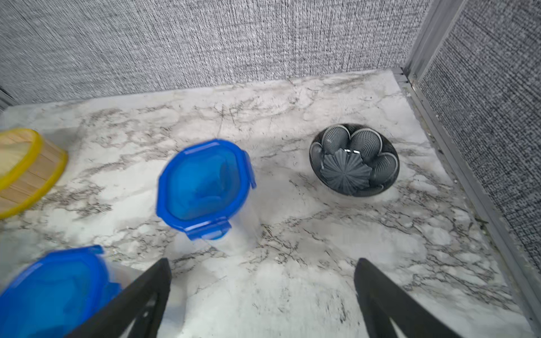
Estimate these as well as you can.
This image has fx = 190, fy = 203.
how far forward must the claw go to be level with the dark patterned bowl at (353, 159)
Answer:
About 8.3 in.
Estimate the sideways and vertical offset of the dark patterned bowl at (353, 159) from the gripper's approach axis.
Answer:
Move 5.6 in to the right and 1.6 in down.
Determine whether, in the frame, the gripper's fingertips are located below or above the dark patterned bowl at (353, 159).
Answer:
In the frame, the gripper's fingertips are below the dark patterned bowl at (353, 159).
